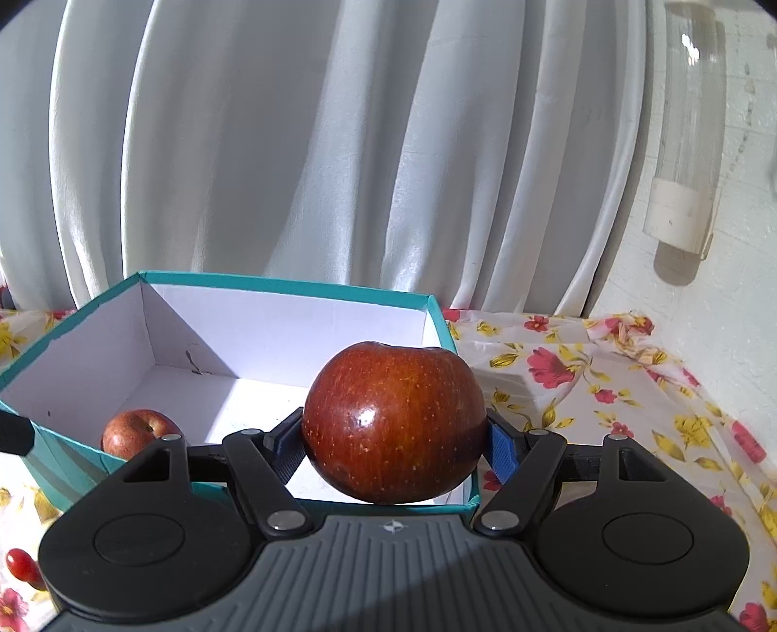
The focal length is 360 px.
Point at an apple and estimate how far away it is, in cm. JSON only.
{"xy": [395, 426], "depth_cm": 9.7}
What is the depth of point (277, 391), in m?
0.329
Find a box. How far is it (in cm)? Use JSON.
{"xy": [225, 354], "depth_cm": 32.7}
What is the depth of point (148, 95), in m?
0.267
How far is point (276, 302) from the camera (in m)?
0.302
